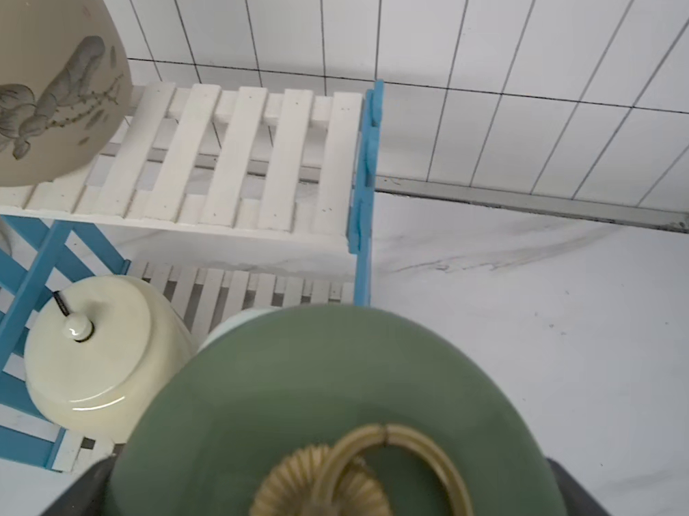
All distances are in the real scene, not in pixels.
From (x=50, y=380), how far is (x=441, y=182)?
48.5 centimetres

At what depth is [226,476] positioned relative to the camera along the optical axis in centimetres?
7.2

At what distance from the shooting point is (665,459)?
17.92 inches

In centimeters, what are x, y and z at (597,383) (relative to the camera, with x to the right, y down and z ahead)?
(25.7, 11.7, 48.8)

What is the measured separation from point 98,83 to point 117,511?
220 mm

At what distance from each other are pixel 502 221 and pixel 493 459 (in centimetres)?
53.4

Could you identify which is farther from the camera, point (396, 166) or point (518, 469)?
point (396, 166)

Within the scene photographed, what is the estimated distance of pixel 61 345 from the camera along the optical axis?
1.187ft

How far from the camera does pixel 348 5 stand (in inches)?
17.06

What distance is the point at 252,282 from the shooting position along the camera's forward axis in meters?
0.529

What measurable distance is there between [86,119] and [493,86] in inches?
15.69

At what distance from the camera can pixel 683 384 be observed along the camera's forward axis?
0.487 metres

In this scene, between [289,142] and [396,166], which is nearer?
[289,142]

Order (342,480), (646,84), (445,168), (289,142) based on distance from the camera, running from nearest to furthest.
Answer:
(342,480)
(289,142)
(646,84)
(445,168)

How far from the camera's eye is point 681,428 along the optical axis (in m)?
0.468

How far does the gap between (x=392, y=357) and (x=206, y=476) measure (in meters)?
0.035

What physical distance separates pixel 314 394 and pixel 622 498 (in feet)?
1.568

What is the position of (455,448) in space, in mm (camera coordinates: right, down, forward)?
(17, 28, 76)

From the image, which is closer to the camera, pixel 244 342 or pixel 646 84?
pixel 244 342

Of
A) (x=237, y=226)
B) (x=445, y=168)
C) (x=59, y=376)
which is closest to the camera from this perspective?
(x=237, y=226)

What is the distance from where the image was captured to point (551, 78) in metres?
0.462

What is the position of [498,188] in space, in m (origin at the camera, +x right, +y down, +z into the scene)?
(0.203, -0.088, 0.614)

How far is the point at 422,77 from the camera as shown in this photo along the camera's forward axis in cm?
48.8
